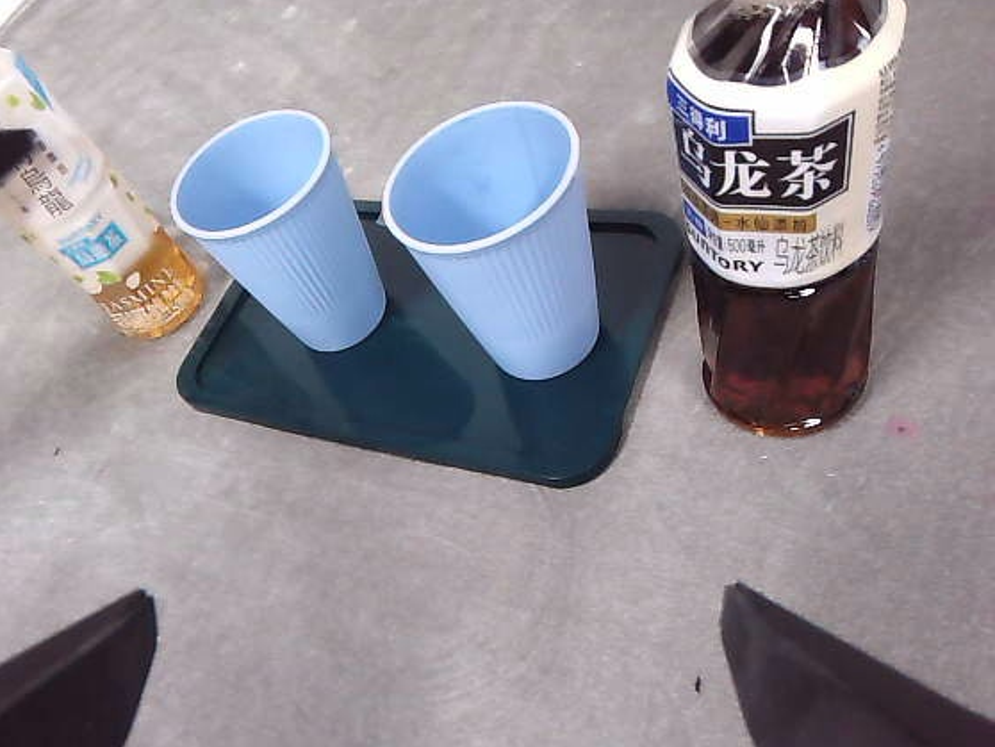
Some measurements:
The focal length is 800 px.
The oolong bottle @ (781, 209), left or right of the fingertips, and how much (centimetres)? right by 9.9 cm
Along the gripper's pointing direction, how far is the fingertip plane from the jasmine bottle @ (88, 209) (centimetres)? approximately 34.2 cm
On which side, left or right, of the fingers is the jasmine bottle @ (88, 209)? left
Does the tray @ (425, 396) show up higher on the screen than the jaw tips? yes
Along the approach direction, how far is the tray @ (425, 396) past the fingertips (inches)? approximately 11.2 in
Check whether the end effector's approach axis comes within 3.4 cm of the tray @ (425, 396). no
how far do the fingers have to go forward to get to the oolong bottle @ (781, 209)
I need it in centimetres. approximately 13.7 cm
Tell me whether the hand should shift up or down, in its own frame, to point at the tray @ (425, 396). down
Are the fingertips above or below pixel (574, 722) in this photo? above
